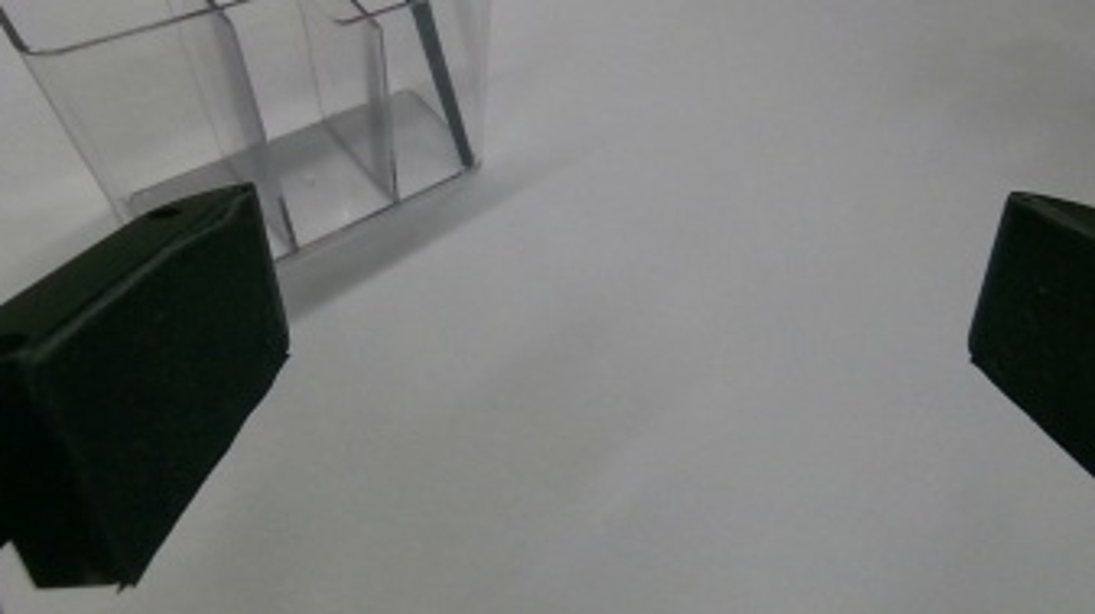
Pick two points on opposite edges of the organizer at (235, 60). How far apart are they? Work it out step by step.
Real span ≈ 13.1 cm
Edge pixels: (34, 74), (485, 74)
Apparent span = 485 − 34 = 451 px
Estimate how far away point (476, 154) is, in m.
0.28
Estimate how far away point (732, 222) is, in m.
0.29
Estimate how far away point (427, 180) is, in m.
0.27
